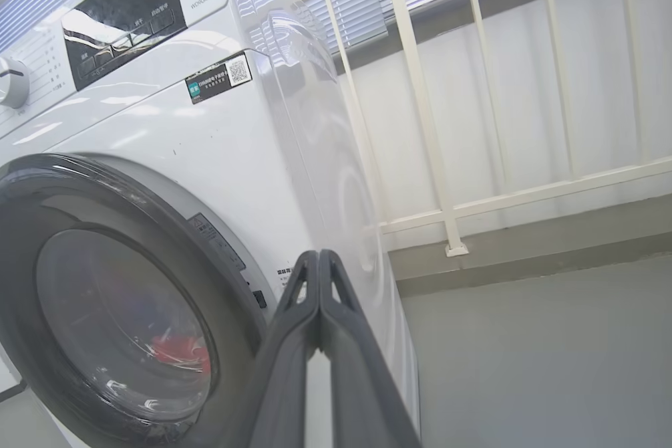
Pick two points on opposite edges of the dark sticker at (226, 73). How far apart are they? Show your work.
Physical span ≈ 6.1 cm
Endpoints: (188, 90), (248, 64)
Span in the image = √((248 − 188)² + (90 − 64)²) = 65 px
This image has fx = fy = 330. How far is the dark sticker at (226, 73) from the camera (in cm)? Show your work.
Distance from the camera = focal length × physical span ÷ span in the image = 330 × 6.1 ÷ 65 = 31.0 cm
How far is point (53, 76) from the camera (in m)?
0.327
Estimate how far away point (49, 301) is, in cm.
45.1
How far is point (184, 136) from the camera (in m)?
0.304
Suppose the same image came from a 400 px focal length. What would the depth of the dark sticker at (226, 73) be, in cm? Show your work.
Distance from the camera = focal length × physical span ÷ span in the image = 400 × 6.1 ÷ 65 = 37.5 cm
